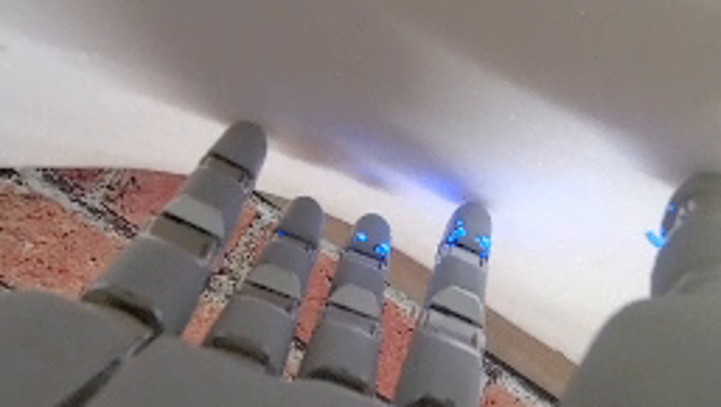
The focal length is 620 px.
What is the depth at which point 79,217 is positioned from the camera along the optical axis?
1.335 feet

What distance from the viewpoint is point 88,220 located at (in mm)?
408

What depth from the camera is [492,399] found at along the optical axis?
0.463 meters

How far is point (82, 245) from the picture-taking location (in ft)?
1.325
